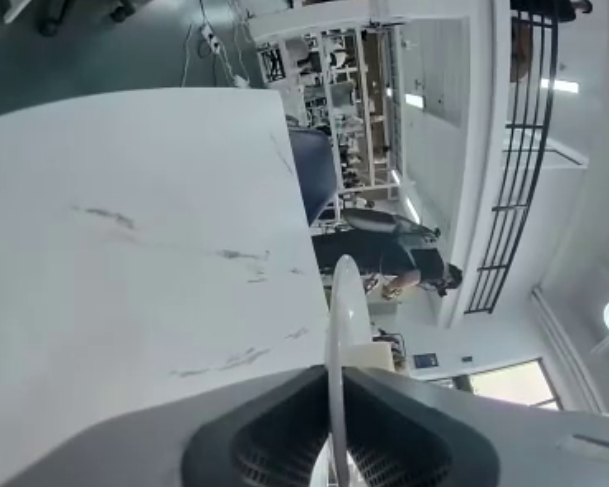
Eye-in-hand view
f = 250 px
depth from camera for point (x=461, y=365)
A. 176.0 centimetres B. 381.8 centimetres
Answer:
B. 381.8 centimetres
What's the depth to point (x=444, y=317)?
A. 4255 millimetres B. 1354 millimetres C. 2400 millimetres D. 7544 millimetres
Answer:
A. 4255 millimetres
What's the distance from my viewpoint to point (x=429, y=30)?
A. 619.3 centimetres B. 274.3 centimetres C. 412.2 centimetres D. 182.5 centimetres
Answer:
B. 274.3 centimetres
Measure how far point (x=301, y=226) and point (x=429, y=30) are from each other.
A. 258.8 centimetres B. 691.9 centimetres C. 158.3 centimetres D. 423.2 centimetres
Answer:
D. 423.2 centimetres
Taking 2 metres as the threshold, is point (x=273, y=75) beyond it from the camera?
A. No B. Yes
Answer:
B. Yes
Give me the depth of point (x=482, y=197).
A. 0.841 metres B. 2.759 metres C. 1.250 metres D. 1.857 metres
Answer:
B. 2.759 metres
